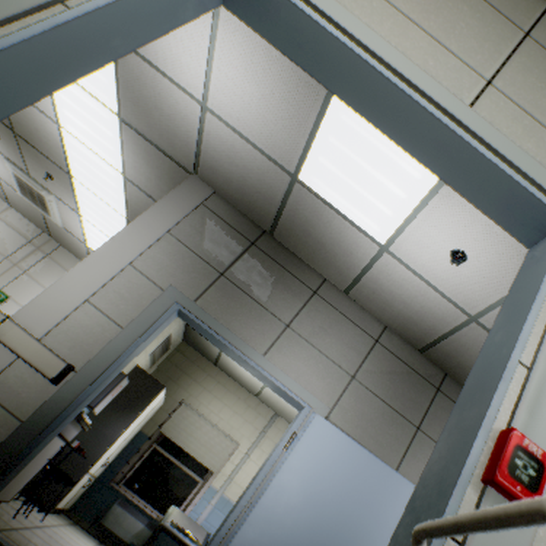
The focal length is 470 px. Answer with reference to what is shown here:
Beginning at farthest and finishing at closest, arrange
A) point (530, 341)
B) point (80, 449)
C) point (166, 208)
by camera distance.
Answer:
1. point (80, 449)
2. point (166, 208)
3. point (530, 341)

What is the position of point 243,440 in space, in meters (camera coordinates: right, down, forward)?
(-0.49, 3.15, 8.82)

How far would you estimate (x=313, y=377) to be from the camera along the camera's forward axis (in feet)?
14.4

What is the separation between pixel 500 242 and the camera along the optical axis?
3173 mm

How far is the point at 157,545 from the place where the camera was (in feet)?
25.7

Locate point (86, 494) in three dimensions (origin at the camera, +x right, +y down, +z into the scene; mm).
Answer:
(-2941, 3603, 7990)

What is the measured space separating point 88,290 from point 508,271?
11.5 feet

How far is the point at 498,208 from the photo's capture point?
5.27 ft

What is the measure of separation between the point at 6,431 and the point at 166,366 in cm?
547

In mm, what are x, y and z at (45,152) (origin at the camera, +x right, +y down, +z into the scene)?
(-3060, -1656, 7061)

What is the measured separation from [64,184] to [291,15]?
6.59 m

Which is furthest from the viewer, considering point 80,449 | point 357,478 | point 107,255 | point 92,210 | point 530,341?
point 92,210

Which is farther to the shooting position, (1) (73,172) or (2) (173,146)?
(1) (73,172)

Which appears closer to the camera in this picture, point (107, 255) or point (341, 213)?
point (341, 213)

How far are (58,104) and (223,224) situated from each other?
258 cm

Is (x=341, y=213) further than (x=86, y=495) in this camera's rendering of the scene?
No

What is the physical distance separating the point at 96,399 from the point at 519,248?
5.60 metres

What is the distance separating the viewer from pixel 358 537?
367 cm

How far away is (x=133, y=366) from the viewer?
7535 millimetres

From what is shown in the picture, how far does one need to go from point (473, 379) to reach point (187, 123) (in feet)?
12.9

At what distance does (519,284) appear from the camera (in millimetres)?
1475

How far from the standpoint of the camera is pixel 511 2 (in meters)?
2.01

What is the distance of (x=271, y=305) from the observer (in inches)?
182
